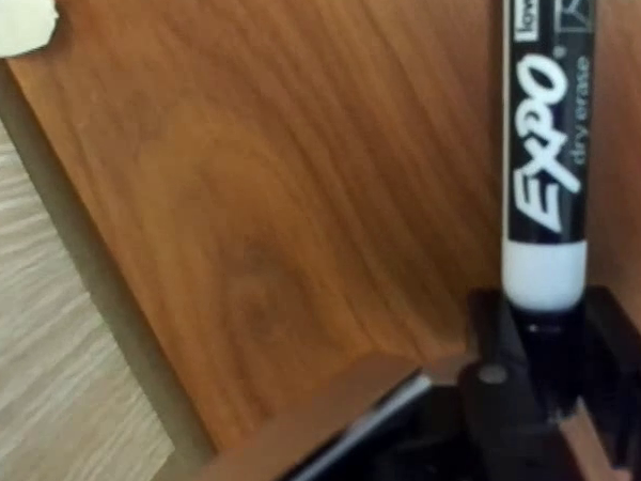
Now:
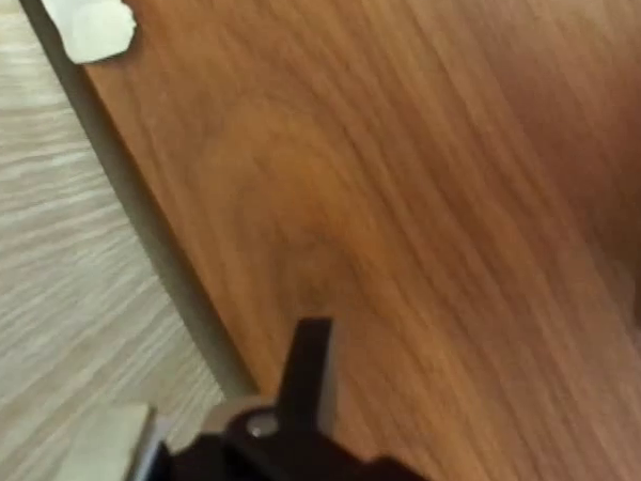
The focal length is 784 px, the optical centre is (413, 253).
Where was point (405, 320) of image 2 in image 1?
[360, 347]
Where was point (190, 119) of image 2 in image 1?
[124, 121]
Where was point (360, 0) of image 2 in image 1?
out of view
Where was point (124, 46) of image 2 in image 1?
[45, 39]
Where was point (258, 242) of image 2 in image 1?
[199, 258]
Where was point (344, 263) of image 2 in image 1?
[293, 283]
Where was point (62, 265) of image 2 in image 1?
out of view
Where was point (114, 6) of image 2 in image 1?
out of view
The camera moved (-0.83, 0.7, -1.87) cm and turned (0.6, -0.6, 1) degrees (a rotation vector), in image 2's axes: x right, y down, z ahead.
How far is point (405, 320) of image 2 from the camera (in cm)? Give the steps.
Match in image 1: (360, 347)
Lens distortion: small
Without the rotation = (360, 347) rotated by (-0.6, 0.6, -1) degrees = (370, 356)
Parallax in y = 356 − 320 = 36 px
Pixels from centre = 356 − 253 = 103 px
Depth = (focal length × move down − pixels from centre × move ahead) ÷ parallax = (784 × 0.7 − 103 × (-1.87)) ÷ 36 = (548.8 − (-192.61)) ÷ 36 = 741.41 ÷ 36 = 20.6 cm
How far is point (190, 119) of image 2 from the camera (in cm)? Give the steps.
Match in image 1: (124, 121)
Lens distortion: small
Without the rotation = (124, 121) rotated by (-0.6, 0.6, -1) degrees = (132, 135)
Parallax in x = 132 − 190 = -58 px
Pixels from centre = 132 − 413 = -281 px
Depth = (focal length × move right − pixels from centre × move ahead) ÷ parallax = (784 × (-0.83) − (-281) × (-1.87)) ÷ (-58) = (-650.72 − 525.47) ÷ (-58) = -1176.19 ÷ (-58) = 20.3 cm
